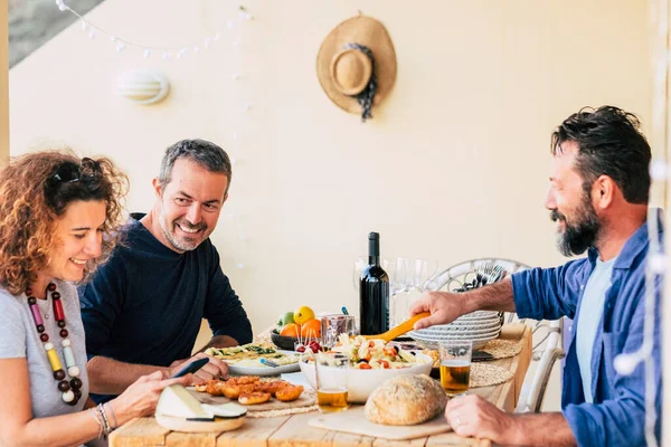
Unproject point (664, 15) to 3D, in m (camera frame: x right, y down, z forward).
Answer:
(0.44, -0.28, 1.12)

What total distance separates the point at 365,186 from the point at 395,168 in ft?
0.59

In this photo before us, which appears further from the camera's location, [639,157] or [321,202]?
[321,202]

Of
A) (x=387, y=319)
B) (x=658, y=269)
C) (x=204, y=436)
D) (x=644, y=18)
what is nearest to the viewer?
(x=658, y=269)

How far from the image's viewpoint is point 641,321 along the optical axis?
5.57ft

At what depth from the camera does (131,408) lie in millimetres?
1655

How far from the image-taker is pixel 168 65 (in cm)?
443

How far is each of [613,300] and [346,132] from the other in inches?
102

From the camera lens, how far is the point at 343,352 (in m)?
1.83

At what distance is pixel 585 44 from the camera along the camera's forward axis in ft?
13.0

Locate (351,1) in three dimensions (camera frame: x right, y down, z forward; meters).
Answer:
(0.08, -1.11, 4.21)

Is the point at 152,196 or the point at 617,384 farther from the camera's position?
the point at 152,196

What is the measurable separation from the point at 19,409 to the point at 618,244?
1.38 m

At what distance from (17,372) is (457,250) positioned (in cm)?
278

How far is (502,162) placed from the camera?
409 centimetres

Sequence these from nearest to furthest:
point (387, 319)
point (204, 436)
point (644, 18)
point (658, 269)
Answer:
1. point (658, 269)
2. point (204, 436)
3. point (387, 319)
4. point (644, 18)

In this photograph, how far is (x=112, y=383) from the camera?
7.18ft

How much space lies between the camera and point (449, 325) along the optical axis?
89.3 inches

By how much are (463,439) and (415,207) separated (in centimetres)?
278

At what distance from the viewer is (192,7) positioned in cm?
440

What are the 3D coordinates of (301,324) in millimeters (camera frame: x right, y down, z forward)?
(-97, 287, 2385)

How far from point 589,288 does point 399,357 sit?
57 centimetres

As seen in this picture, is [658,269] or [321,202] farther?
[321,202]
